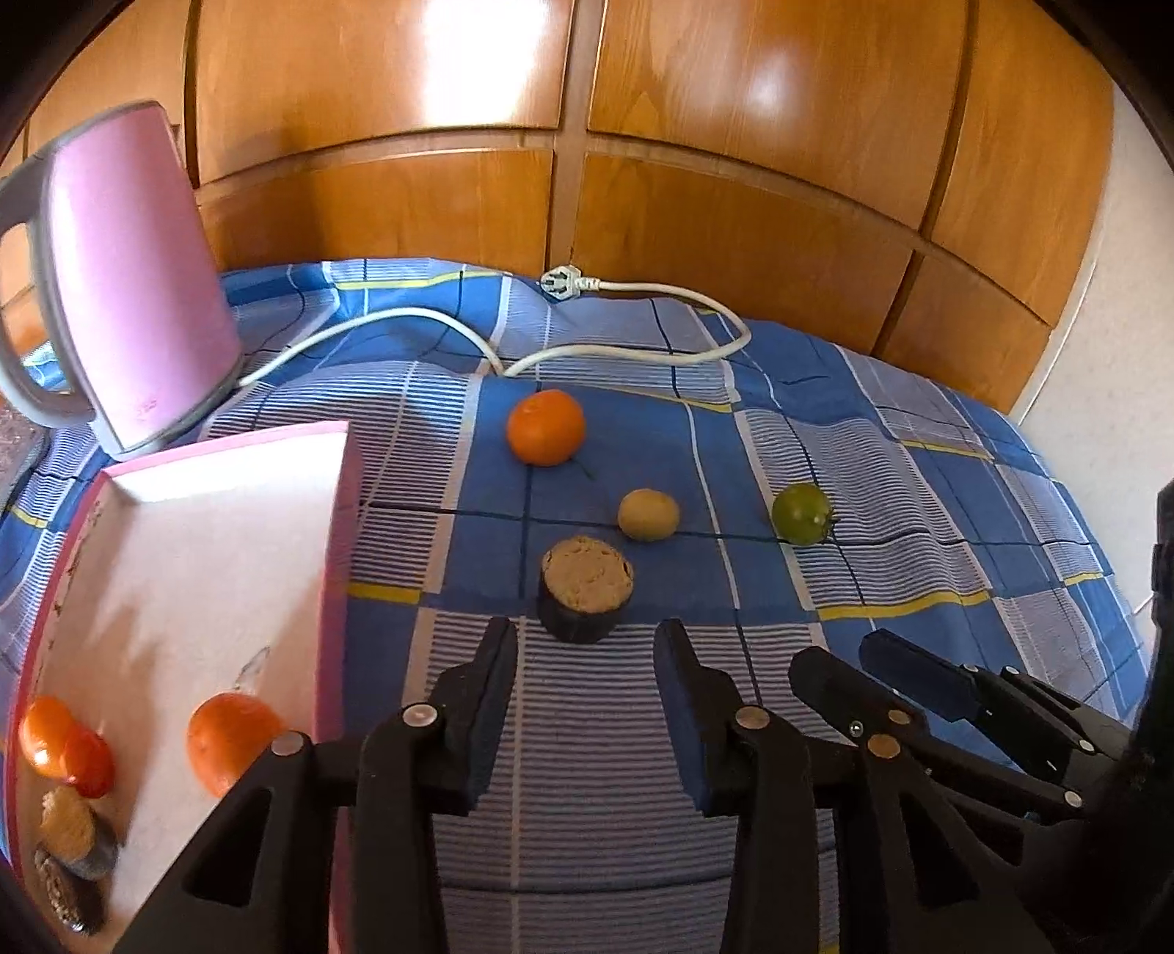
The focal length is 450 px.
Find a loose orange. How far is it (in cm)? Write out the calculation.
Pixel: (545, 428)
Edges: (505, 428), (585, 428)
Size in pixels = 585 - 505 = 80 px
Actual size ≈ 4.1 cm
Depth = focal length * actual size / size in pixels = 450 * 4.1 / 80 = 23.1 cm
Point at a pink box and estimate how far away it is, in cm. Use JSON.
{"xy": [334, 529], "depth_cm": 15.3}
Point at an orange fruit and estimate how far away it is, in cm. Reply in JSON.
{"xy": [232, 742], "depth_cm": 8.8}
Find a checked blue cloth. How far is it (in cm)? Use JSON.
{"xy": [918, 514], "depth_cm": 23.9}
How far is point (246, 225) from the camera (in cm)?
28.2
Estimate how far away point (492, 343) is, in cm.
31.6
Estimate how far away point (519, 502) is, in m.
0.216
